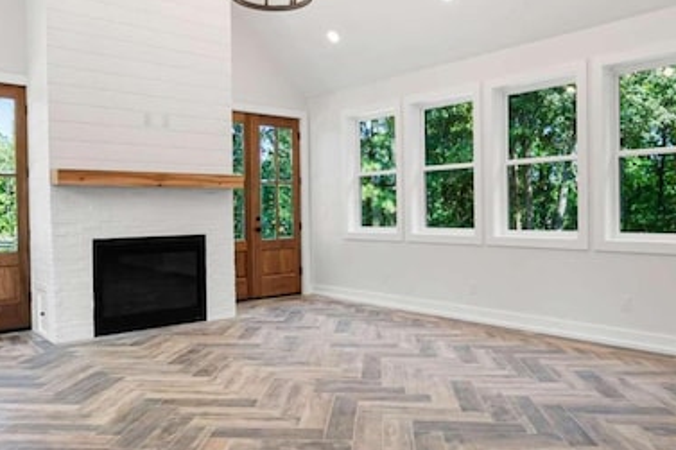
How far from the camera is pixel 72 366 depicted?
4.54 metres

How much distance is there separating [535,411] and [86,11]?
4.96 metres

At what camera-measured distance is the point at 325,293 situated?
8.09 meters

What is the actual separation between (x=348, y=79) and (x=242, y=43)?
4.64 feet

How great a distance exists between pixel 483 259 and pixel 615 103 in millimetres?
1921

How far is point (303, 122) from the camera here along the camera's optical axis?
322 inches

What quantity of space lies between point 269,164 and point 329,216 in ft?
3.40

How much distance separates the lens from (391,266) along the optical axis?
7143mm

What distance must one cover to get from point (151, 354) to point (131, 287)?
1.12 m

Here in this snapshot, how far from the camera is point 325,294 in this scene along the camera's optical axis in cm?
805

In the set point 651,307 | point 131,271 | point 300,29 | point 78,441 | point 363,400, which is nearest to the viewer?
point 78,441

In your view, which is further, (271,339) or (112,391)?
(271,339)

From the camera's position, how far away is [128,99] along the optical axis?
5700mm

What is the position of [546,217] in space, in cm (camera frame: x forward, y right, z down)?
(583, 200, -7)

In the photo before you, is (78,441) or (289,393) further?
(289,393)

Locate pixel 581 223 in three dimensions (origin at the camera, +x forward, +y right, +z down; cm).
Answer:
(535, 215, -2)

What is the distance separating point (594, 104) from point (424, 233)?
233 centimetres

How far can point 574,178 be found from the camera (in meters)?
5.57

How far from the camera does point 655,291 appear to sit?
4920 mm

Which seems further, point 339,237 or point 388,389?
point 339,237

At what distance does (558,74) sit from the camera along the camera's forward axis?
215 inches

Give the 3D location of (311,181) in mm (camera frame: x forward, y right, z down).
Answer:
(8239, -369, -591)

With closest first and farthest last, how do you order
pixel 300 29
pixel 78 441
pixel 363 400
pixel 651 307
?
1. pixel 78 441
2. pixel 363 400
3. pixel 651 307
4. pixel 300 29
